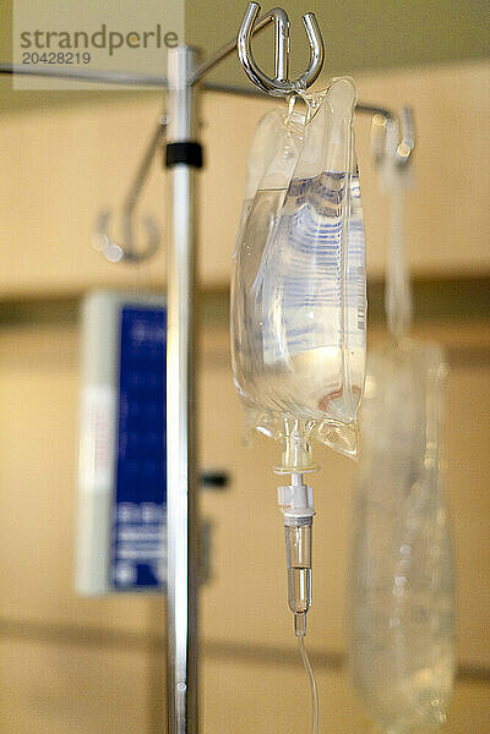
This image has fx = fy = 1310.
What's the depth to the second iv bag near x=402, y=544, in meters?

1.115 m

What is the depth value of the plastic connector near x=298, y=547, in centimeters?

78.3 cm

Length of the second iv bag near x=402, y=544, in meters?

0.333 m

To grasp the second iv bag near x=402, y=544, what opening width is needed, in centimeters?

8.2 cm

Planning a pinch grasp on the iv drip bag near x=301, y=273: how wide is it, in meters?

0.075 m

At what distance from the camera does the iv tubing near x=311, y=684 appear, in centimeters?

77.7 cm

